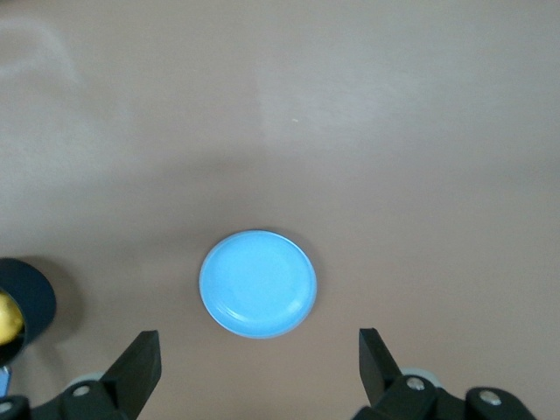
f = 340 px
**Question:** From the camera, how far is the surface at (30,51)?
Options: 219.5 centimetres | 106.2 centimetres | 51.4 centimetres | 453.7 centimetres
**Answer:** 51.4 centimetres

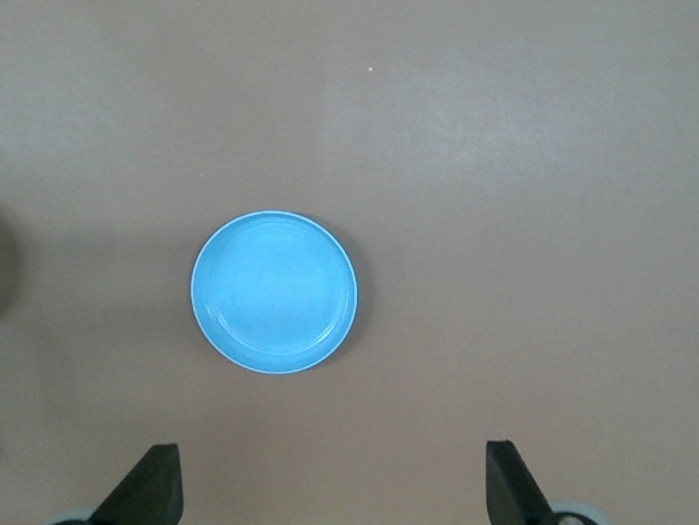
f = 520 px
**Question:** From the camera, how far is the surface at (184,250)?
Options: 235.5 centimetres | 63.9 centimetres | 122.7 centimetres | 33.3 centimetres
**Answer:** 63.9 centimetres

